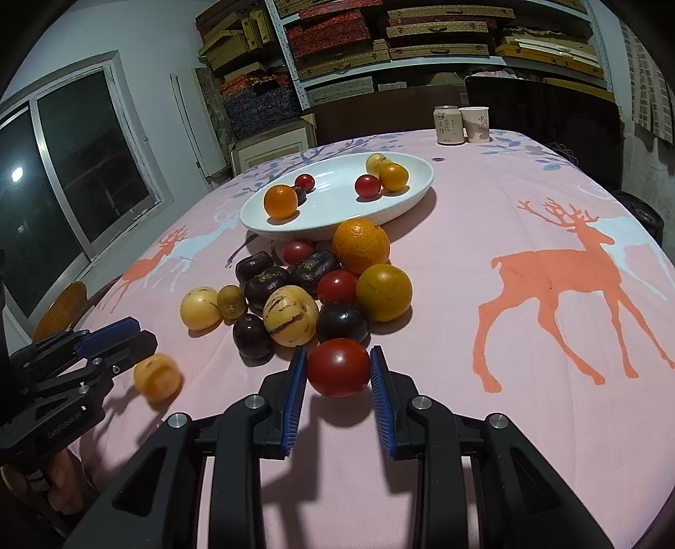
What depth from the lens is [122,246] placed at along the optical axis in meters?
1.004

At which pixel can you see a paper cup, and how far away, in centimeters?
[478,125], 43.0 centimeters

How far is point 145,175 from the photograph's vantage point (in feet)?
3.639

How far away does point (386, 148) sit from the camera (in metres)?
0.535

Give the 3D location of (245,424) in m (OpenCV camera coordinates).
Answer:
(-0.028, 0.041, 0.067)

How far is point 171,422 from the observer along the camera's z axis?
0.061 m

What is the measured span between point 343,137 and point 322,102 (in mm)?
277

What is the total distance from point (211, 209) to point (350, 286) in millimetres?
460

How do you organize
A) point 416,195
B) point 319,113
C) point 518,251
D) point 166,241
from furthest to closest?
point 319,113 → point 166,241 → point 416,195 → point 518,251

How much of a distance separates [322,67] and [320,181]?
4.072 ft

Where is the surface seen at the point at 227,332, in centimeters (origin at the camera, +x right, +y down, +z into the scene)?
(-9.5, 3.8, 20.5)

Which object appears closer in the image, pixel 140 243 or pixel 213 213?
pixel 213 213

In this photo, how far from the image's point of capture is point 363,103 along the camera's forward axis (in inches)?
45.48

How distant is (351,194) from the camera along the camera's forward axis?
1.114ft

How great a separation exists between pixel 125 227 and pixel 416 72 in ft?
5.944

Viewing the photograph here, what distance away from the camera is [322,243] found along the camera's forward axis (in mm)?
262

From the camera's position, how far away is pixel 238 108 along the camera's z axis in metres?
1.401

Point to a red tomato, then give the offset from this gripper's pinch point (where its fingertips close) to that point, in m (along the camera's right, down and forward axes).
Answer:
(337, 367), offset (-0.002, -0.001, -0.017)

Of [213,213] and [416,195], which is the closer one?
[416,195]
